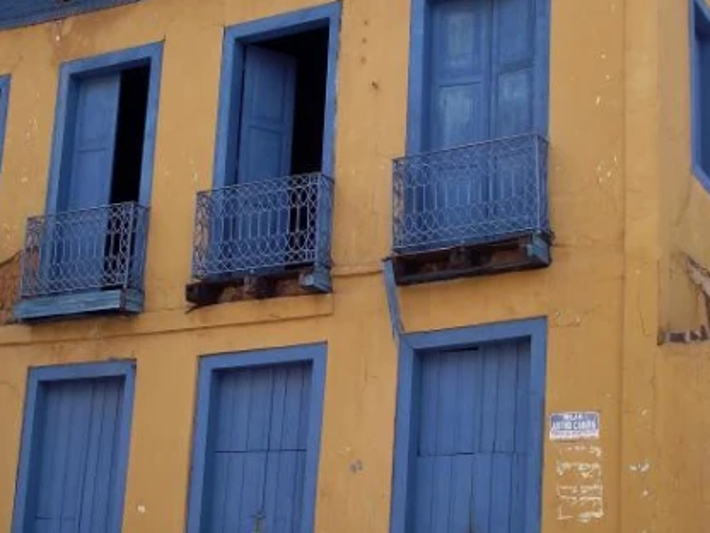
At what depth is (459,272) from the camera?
453 inches

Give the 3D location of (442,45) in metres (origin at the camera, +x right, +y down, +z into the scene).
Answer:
(0.71, -1.78, 12.50)

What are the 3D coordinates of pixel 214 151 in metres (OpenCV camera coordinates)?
(-1.21, -0.99, 13.30)

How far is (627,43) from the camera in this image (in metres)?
11.4

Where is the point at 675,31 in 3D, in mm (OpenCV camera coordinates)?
(2403, -1763, 11721)

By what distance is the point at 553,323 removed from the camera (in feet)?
36.7

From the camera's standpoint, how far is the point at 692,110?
11.9m

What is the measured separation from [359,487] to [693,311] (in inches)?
111

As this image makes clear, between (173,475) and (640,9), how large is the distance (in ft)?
17.3

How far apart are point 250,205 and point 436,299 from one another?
2.01m

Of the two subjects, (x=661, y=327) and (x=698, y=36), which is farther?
(x=698, y=36)

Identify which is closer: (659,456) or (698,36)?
(659,456)

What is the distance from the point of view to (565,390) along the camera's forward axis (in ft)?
36.0

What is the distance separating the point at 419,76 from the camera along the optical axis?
12.3 meters

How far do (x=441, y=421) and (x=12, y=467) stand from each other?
168 inches

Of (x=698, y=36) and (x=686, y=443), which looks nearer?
(x=686, y=443)

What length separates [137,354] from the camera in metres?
13.3

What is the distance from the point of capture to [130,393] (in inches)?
521

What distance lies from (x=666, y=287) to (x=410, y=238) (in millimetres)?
2002

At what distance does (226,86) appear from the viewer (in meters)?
13.4

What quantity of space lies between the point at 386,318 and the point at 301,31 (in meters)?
2.84
